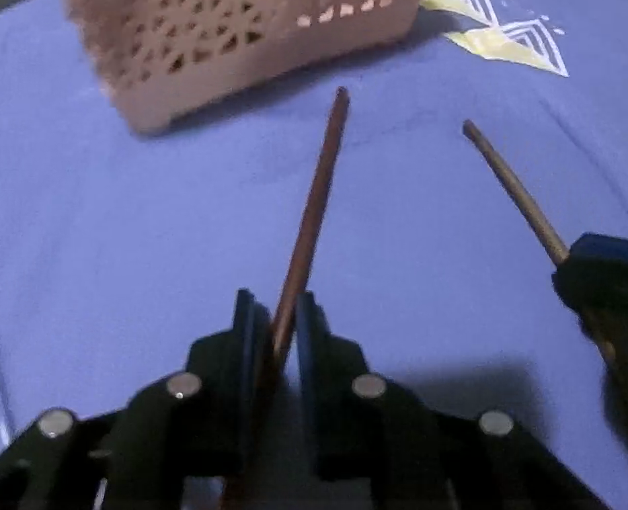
Question: Which of the spot at <539, 433> and the spot at <538, 163> is the camera farther from?
Answer: spot at <538, 163>

Question: How far does the spot at <261, 112> lie from the point of view of this shot in inches?
Answer: 6.5

Question: Okay, how far behind the spot at <250, 338> does the spot at <405, 114> sit in inches?
Answer: 2.5

Question: the camera and the spot at <227, 509> less than 1.8 inches apart?
Answer: nope

Question: Estimate the distance that separates the spot at <575, 222> and the spot at <261, 112>. Measure in inches.
Answer: 5.6

